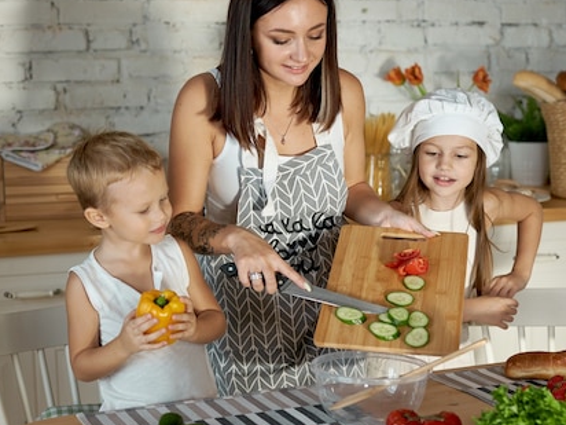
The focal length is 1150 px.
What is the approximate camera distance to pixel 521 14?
13.6 feet

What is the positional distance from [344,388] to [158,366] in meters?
0.48

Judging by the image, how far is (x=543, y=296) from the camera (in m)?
2.70

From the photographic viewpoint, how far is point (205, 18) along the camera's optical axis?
3.74m

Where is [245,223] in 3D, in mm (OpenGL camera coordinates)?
(-83, -24, -2540)

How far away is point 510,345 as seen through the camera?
366 centimetres

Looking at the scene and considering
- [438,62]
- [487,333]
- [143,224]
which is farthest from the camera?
[438,62]

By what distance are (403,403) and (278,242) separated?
724 mm

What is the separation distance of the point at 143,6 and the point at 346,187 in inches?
51.0

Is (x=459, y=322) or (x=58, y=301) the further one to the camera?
(x=58, y=301)

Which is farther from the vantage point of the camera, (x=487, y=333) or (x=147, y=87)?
(x=147, y=87)

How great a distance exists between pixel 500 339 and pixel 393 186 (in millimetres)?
638

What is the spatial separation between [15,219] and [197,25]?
87cm

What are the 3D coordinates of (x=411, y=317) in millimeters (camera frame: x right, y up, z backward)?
(240, -195, -2141)

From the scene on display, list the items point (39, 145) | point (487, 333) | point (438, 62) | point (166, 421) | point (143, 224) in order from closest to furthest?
point (166, 421) → point (143, 224) → point (487, 333) → point (39, 145) → point (438, 62)

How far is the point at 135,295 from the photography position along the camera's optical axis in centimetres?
229

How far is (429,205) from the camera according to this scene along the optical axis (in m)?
3.00

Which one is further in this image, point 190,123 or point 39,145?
point 39,145

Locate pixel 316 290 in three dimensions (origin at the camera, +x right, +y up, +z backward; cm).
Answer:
(6, -15, -217)

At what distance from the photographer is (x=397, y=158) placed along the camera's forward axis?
12.7 feet

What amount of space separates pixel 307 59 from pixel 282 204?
35 centimetres

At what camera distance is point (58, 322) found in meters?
2.50

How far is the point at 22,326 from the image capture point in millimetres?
2440
